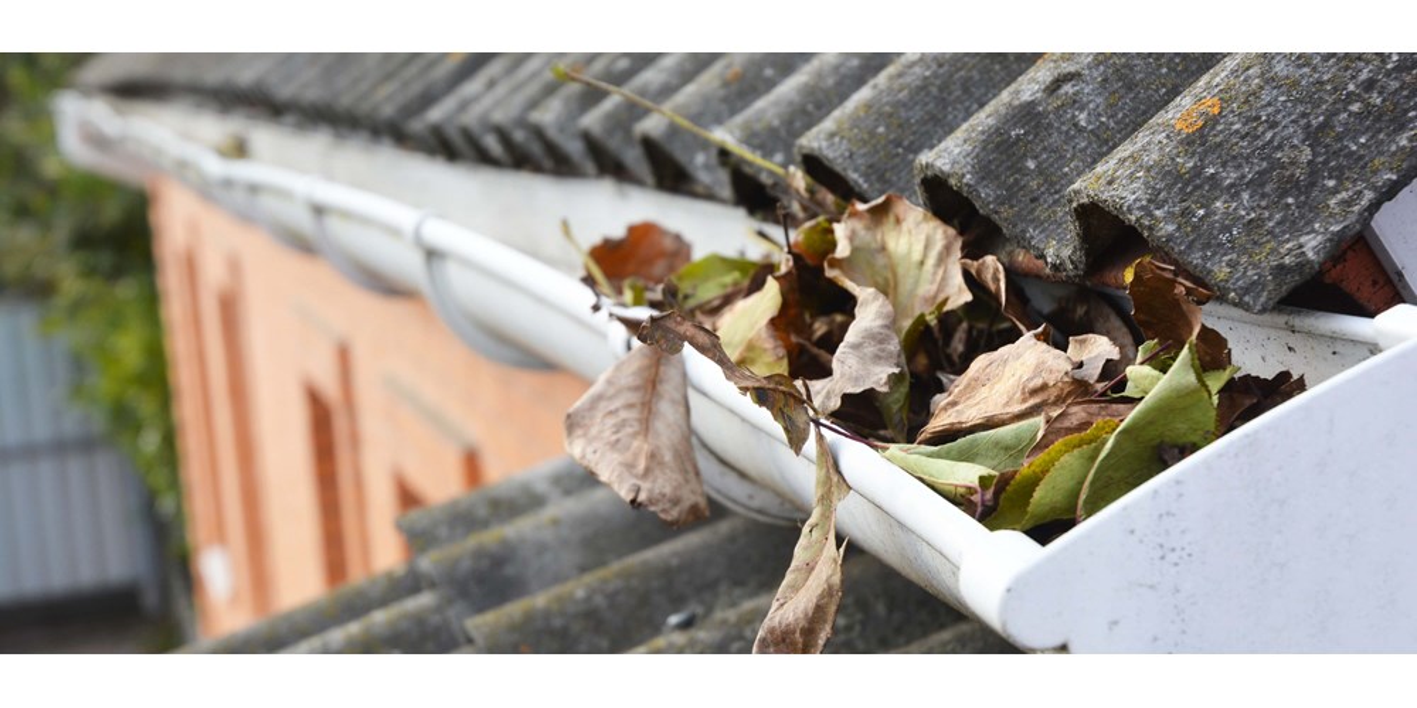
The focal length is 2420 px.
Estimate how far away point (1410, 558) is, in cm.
71.8
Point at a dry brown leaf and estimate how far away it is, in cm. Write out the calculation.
Pixel: (809, 572)
Edge pixels: (789, 652), (821, 431)
Size in pixels = √((821 - 789)² + (652 - 431)²) = 223 px
Real size ≈ 7.3 cm
Depth = focal length × real size / size in pixels = 2420 × 7.3 / 223 = 79.2 cm
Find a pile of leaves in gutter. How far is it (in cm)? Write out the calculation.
Pixel: (906, 383)
Edge pixels: (611, 371), (1302, 388)
Size in pixels = √((1302 - 611)² + (388 - 371)²) = 691 px
Real size ≈ 25.0 cm
Depth = focal length × real size / size in pixels = 2420 × 25.0 / 691 = 87.6 cm
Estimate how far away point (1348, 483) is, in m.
0.704
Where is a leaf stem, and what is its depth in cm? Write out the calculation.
Pixel: (673, 118)
Edge pixels: (551, 67), (787, 174)
Size in pixels = √((787 - 551)² + (174 - 67)²) = 259 px
Real size ≈ 10.9 cm
Depth = focal length × real size / size in pixels = 2420 × 10.9 / 259 = 101.8 cm
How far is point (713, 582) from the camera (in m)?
1.125
